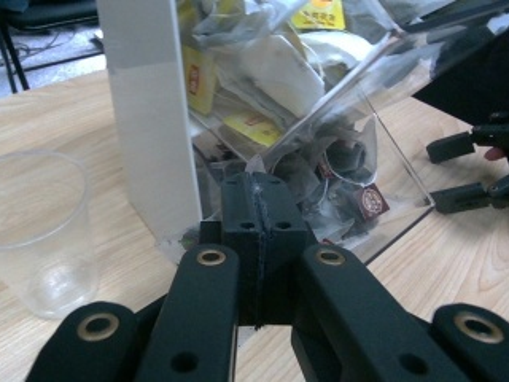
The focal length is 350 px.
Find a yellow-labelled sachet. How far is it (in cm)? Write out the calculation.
Location: (248, 123)
Edges: (247, 135), (260, 113)
Apparent span = sqrt((260 - 247)^2 + (135 - 113)^2) = 26 px
Real span ≈ 1.2 cm
Distance from the camera = focal length * real span / apparent span = 350 * 1.2 / 26 = 16.2 cm
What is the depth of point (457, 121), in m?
0.435
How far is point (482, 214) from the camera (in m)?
0.323
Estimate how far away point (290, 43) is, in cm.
12.1
